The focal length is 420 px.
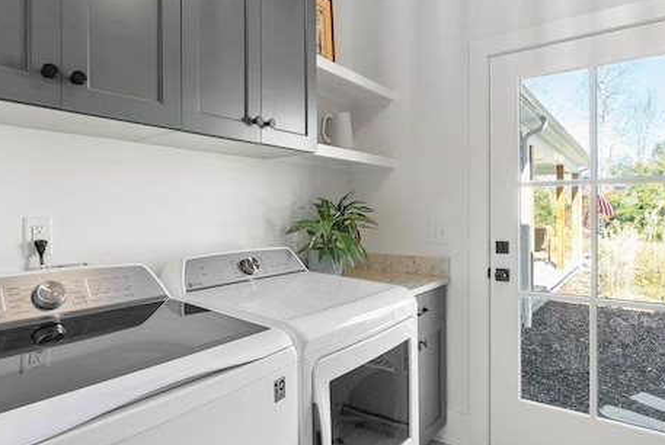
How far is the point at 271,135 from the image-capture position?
1564 mm

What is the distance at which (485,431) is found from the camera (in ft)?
6.97

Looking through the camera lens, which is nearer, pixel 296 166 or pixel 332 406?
pixel 332 406

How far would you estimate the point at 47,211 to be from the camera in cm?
129

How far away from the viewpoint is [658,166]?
5.66 feet

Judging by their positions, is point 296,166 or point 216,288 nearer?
point 216,288

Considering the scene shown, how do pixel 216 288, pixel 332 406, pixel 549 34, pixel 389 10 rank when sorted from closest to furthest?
pixel 332 406 < pixel 216 288 < pixel 549 34 < pixel 389 10

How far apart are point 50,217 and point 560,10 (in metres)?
2.25

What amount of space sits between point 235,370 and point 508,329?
162 cm

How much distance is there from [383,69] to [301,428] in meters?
2.03

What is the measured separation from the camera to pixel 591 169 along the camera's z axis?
1.86 meters

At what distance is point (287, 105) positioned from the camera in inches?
64.4

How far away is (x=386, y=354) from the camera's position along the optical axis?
1.39 m

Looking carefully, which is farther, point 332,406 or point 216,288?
point 216,288

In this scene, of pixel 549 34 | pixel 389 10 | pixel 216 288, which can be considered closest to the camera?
pixel 216 288

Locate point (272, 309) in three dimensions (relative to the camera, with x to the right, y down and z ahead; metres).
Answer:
(-0.17, 0.25, 1.21)

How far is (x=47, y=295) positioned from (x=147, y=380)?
56 cm

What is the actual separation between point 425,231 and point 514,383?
86 centimetres

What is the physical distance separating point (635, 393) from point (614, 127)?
114cm

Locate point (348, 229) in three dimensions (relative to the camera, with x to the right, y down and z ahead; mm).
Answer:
(80, 30, 2091)

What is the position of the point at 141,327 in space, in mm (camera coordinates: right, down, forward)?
(-474, 261, 1043)

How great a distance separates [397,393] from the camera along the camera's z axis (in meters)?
1.51

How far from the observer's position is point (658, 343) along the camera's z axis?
5.71ft
